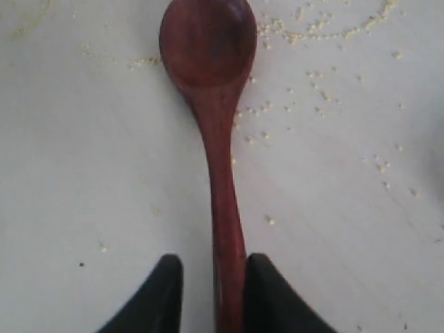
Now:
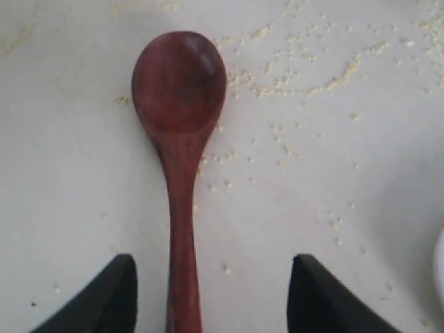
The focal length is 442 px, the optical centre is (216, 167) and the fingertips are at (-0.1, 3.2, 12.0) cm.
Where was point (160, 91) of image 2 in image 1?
[188, 46]
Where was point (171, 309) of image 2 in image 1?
[217, 261]
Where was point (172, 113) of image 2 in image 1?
[202, 68]
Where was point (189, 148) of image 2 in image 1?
[222, 101]
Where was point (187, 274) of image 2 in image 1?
[230, 226]
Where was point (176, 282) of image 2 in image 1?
[220, 233]
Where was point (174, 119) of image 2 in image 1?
[205, 73]
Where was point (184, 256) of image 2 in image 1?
[226, 207]
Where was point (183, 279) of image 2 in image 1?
[227, 230]
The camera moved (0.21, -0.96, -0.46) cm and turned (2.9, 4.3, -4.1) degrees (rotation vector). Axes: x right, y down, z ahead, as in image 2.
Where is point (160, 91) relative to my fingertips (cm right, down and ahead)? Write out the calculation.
Same point in image 1: (188, 46)
Lens distortion: small
Corrected for the turn = (188, 46) rotated by (-2.9, -4.3, 4.1) degrees = (163, 66)
Parallax in y = 66 − 91 = -25 px
Pixels from centre = 66 − 167 = -101 px
Depth = (focal length × move down − pixels from centre × move ahead) ÷ parallax = (442 × (-0.96) − (-101) × (-0.46)) ÷ (-25) = (-424.32 − 46.46) ÷ (-25) = -470.78 ÷ (-25) = 18.8 cm
Right of the camera = (x − centre x) × depth ÷ focal length = (160 − 216) × 18.8 ÷ 442 = -2.4 cm
Down from the camera = (y − centre y) × depth ÷ focal length = (91 − 167) × 18.8 ÷ 442 = -3.2 cm
From the fingertips = (right, down, depth) − fingertips = (-2.4, -3.2, 18.8) − (-0.1, 3.2, 12.0) = (-2.3, -6.4, 6.8) cm
Between the fingers? no
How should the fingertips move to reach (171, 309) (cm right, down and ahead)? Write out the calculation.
Same point in image 1: (217, 261)
Lens distortion: small
Corrected for the turn = (217, 261) rotated by (-2.9, -4.3, 4.1) degrees = (176, 284)
Parallax in y = 284 − 309 = -25 px
Pixels from centre = 284 − 167 = 117 px
Depth = (focal length × move down − pixels from centre × move ahead) ÷ parallax = (442 × (-0.96) − 117 × (-0.46)) ÷ (-25) = (-424.32 − (-53.82)) ÷ (-25) = -370.5 ÷ (-25) = 14.8 cm
Right of the camera = (x − centre x) × depth ÷ focal length = (171 − 216) × 14.8 ÷ 442 = -1.5 cm
Down from the camera = (y − centre y) × depth ÷ focal length = (309 − 167) × 14.8 ÷ 442 = 4.8 cm
From the fingertips = (right, down, depth) − fingertips = (-1.5, 4.8, 14.8) − (-0.1, 3.2, 12.0) = (-1.4, 1.6, 2.8) cm
Between the fingers? no
